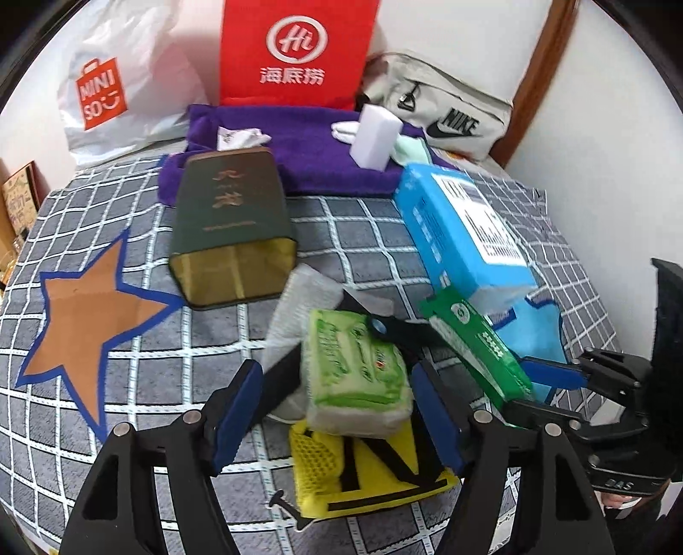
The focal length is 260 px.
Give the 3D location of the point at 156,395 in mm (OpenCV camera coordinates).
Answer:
(-117, 64, 131)

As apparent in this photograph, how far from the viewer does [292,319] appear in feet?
0.579

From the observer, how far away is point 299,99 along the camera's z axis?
1.075 ft

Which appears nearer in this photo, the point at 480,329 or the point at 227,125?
the point at 480,329

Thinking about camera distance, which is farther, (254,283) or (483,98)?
(483,98)

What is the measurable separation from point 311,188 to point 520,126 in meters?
0.694

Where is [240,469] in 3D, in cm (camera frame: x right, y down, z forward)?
(-5.6, 10.0, 12.1)

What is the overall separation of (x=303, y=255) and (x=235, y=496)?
18.6 centimetres

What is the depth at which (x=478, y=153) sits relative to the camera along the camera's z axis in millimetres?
445

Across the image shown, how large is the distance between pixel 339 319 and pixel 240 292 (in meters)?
0.071

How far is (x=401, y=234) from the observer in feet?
0.843

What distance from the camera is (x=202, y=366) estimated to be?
0.150 metres

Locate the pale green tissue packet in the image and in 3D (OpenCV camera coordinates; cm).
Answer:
[354,372], at (0.9, 3.7, 12.6)

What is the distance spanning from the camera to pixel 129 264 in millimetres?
174

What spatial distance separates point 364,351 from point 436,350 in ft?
0.262

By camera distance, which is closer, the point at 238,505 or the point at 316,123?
the point at 238,505

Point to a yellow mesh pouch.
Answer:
(367, 474)

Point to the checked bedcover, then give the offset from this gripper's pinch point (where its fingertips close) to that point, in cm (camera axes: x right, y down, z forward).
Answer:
(128, 384), offset (-14.0, 2.4, -0.3)

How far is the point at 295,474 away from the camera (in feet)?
0.392

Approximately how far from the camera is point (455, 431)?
67mm
